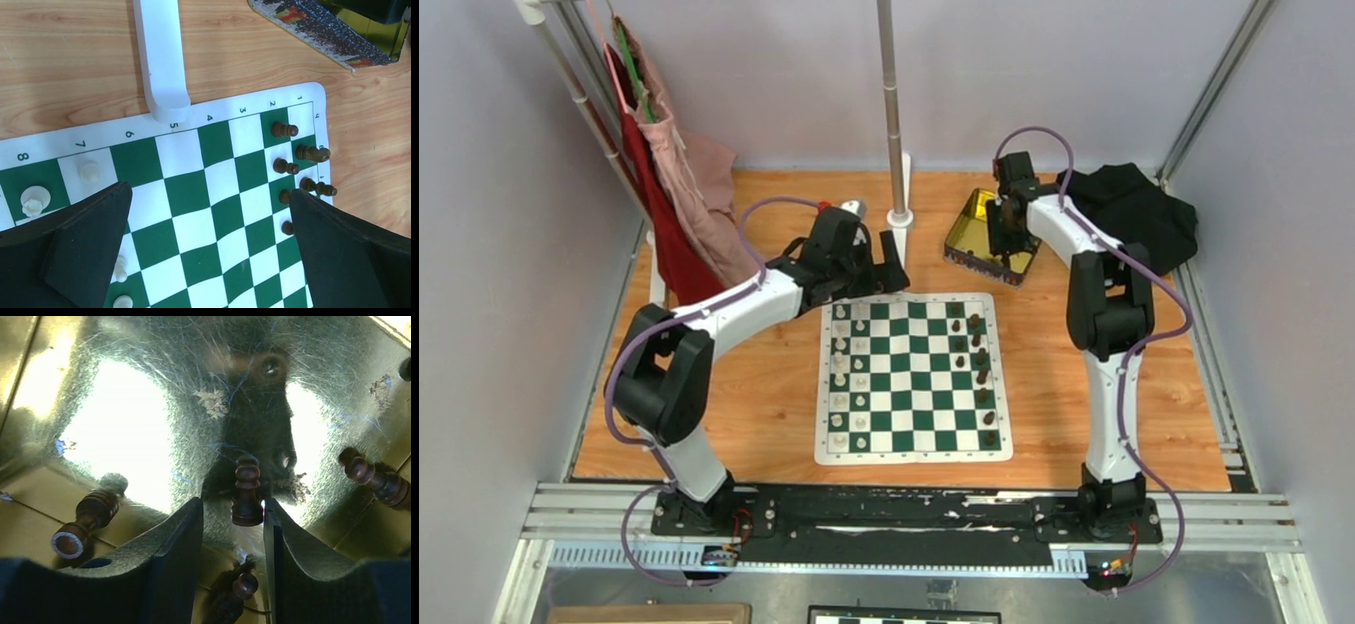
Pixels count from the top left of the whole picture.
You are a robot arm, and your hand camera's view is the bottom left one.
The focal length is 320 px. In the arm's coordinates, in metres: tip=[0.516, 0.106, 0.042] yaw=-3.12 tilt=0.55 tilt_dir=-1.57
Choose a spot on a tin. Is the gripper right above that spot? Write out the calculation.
Tin: pixel (7, 376)
Going straight down, the gripper lands at: (232, 504)
Gap right in the image ~ -0.091 m
Gap up in the image ~ 0.059 m
Image right, in the arm's axes = (cos(yaw), sin(yaw)) = (cos(-3.12), sin(-3.12)) = (-1.000, -0.022)
Image up, in the arm's axes = (-sin(yaw), cos(yaw)) = (0.022, -1.000)
Move = gap right * image right + gap up * image up = -0.091 * (-1.000, -0.022) + 0.059 * (0.022, -1.000) = (0.092, -0.057) m
Goal = tip + move = (0.516, 0.106) + (0.092, -0.057) = (0.608, 0.049) m
Distance to move = sqrt(0.092**2 + (-0.057)**2) = 0.108 m
Lined up (within 0.02 m)? 0.108 >= 0.02, so no
